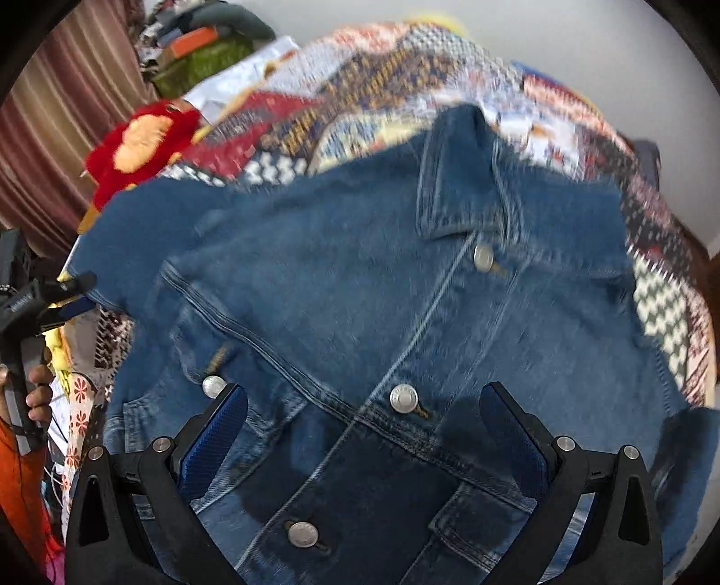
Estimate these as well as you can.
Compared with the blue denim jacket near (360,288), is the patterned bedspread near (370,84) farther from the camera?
yes

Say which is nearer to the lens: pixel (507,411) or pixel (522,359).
pixel (507,411)

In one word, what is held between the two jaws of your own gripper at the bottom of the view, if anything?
Nothing

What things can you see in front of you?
I can see a denim jacket, a patchwork bedspread, a red plush item, a striped curtain, a pile of folded fabric items, and a hand holding another black gripper.

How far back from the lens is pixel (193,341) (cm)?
18.0 cm

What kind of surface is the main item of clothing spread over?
A bed with a patchwork cover

